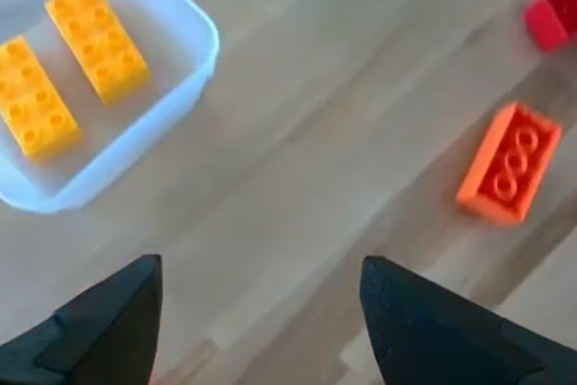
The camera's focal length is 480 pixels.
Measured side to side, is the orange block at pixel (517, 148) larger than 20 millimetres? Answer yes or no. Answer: yes
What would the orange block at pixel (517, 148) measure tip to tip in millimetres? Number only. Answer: 69
